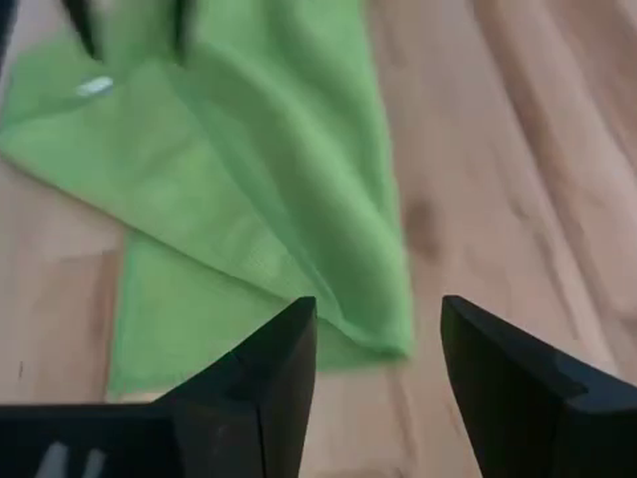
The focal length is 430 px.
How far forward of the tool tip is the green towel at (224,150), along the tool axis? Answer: 0.15m
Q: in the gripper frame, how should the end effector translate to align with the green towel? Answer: left 0.08m, then up 0.02m
